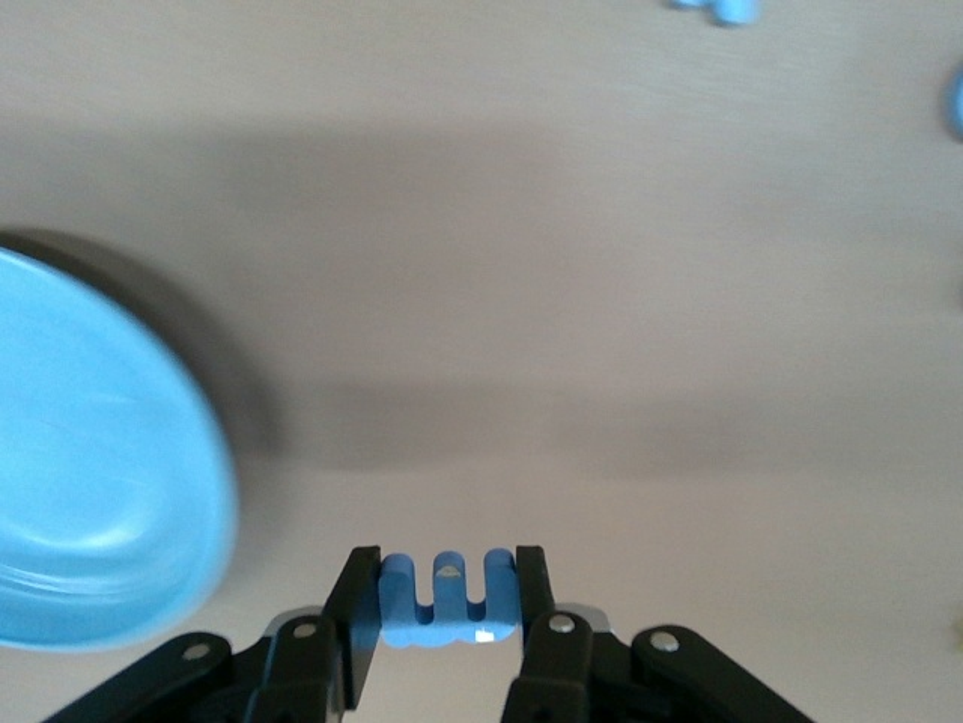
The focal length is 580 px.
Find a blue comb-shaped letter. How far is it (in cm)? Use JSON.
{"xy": [446, 604], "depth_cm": 14.5}
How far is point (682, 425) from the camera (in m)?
0.246
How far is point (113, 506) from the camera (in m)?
0.266
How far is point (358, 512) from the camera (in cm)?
26.9
